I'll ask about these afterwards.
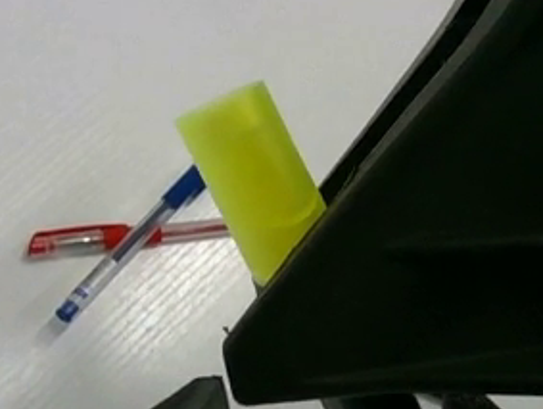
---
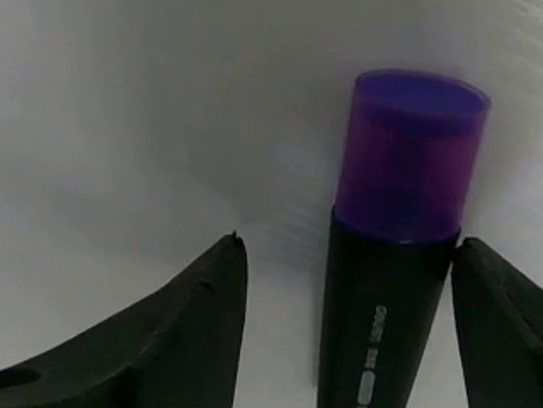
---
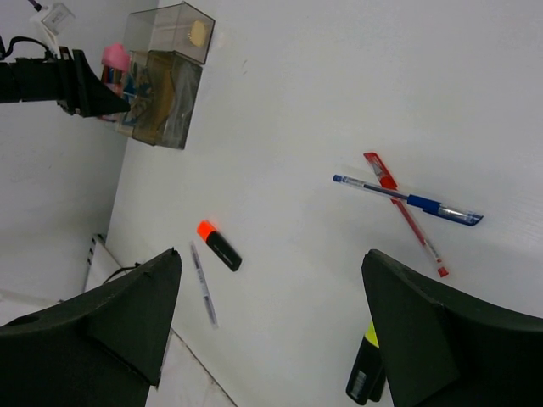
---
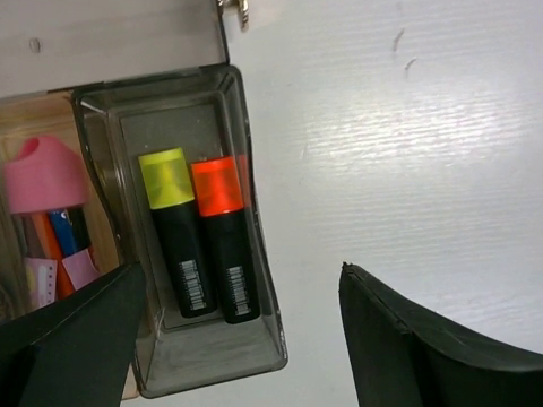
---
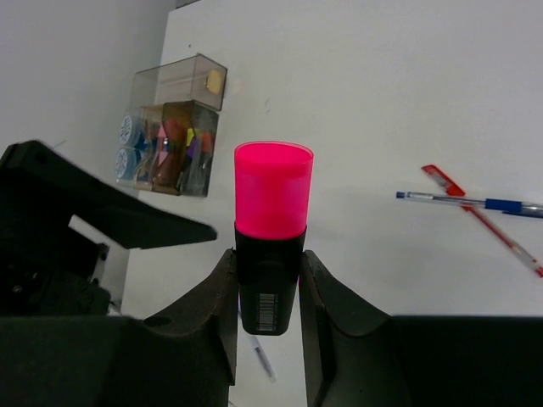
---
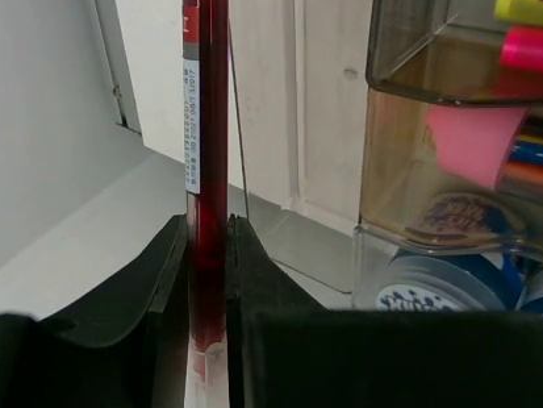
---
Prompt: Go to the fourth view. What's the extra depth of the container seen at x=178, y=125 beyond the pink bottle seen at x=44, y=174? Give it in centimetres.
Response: Approx. 4.1 centimeters.

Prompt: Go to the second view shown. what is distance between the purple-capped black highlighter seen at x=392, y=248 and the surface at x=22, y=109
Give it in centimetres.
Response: Approx. 8.4 centimeters.

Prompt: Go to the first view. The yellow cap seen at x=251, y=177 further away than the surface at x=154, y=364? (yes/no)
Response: No.

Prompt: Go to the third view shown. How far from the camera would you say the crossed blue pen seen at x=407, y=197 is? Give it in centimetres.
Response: Approx. 32.7 centimeters.

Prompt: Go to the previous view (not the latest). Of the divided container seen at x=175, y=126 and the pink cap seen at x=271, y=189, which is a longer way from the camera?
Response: The divided container.

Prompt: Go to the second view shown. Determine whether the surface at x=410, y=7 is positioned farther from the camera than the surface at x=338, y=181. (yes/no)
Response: No.

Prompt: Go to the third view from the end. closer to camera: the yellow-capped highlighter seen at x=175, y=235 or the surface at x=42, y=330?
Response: The surface at x=42, y=330.

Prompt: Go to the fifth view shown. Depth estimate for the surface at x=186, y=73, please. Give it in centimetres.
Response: Approx. 67.1 centimeters.

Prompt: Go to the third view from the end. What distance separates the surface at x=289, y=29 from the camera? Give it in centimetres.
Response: Approx. 27.3 centimeters.

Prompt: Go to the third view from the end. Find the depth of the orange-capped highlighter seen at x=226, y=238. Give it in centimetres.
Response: Approx. 26.8 centimeters.

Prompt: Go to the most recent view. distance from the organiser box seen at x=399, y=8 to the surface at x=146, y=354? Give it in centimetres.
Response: Approx. 18.2 centimeters.

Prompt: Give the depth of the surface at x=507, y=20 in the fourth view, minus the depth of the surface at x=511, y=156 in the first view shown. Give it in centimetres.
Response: 17.9 centimeters.

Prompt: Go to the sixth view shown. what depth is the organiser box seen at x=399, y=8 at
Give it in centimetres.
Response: Approx. 20.6 centimeters.

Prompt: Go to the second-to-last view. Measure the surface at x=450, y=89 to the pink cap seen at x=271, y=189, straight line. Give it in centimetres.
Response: Approx. 33.6 centimeters.

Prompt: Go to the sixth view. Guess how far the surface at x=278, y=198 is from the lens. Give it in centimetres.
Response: Approx. 38.0 centimeters.

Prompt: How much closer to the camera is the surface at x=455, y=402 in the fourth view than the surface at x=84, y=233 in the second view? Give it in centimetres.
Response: 10.5 centimeters.

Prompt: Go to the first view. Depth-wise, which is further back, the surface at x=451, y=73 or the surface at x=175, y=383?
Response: The surface at x=175, y=383.

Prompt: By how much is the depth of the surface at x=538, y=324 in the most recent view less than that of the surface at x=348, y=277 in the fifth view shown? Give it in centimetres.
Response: 37.9 centimeters.

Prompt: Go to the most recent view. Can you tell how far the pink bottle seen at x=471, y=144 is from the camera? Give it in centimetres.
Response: Approx. 23.2 centimeters.

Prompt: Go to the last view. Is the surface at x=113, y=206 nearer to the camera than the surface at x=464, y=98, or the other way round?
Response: The surface at x=464, y=98.

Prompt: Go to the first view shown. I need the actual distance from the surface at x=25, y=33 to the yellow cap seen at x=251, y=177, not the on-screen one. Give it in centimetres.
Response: Approx. 33.3 centimeters.

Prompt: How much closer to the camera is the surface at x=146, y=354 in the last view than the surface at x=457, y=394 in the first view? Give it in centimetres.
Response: 5.4 centimeters.

